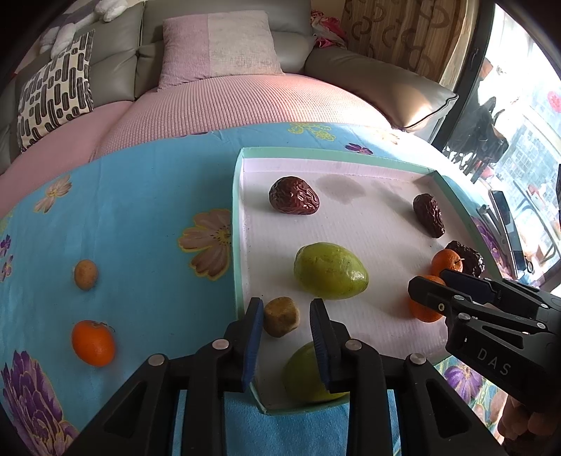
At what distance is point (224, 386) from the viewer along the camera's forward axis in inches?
2.50

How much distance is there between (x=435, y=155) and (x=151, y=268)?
1.833ft

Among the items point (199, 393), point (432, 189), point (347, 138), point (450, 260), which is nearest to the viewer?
point (199, 393)

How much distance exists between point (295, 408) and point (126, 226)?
20.9 cm

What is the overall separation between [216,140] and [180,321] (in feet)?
0.80

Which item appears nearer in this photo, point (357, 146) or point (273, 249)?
point (273, 249)

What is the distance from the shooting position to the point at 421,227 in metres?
0.22

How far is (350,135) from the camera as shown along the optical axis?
0.33 meters

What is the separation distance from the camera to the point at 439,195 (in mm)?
259

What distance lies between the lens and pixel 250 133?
11.13 inches

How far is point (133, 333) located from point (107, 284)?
5.3 centimetres

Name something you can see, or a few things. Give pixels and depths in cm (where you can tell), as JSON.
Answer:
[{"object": "small brown fruit", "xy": [281, 316], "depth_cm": 12.4}, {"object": "small tan fruit", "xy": [85, 275]}, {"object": "flowered counter", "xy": [140, 217], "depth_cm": 17.8}, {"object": "green fruit", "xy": [305, 375], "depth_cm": 9.6}]

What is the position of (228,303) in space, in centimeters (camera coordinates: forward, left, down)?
(14.7, 4.0, 4.0)

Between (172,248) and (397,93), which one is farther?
(397,93)

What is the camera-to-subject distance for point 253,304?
0.11 m

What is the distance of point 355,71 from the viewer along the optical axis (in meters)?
0.53

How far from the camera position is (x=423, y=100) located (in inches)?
16.26

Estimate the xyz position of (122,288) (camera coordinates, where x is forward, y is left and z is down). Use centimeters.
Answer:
(13.7, 13.2, 3.4)
